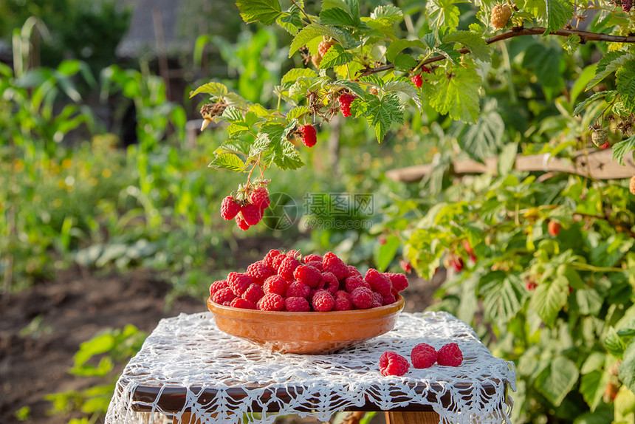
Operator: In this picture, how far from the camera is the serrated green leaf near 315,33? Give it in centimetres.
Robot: 62.9
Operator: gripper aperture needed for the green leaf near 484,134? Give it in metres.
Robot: 0.069
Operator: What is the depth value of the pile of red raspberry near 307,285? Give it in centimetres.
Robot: 70.9
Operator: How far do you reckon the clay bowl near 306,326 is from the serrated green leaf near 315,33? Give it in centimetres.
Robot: 23.4
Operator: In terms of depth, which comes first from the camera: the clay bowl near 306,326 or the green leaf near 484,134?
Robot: clay bowl
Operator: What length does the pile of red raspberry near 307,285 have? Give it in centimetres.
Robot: 16.7
